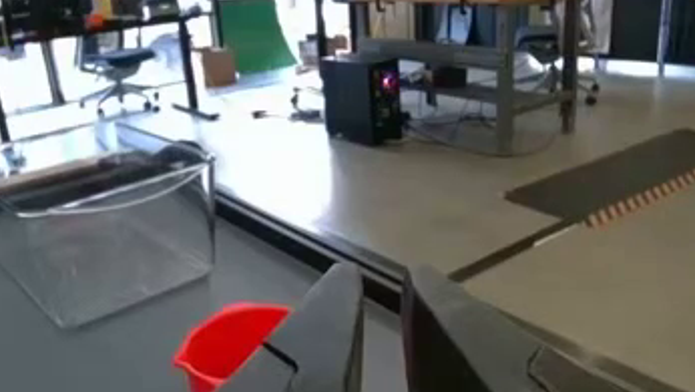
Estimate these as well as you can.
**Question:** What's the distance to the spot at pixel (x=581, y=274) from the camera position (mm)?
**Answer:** Around 2274 millimetres.

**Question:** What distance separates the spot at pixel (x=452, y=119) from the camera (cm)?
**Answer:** Around 425.3 centimetres.

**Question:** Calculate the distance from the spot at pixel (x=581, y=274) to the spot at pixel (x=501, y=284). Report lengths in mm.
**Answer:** Around 283 millimetres.

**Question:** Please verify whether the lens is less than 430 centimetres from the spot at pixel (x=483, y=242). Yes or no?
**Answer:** Yes.

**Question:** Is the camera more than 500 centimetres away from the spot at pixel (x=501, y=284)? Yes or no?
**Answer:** No.

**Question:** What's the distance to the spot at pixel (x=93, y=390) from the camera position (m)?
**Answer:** Around 0.404 metres.

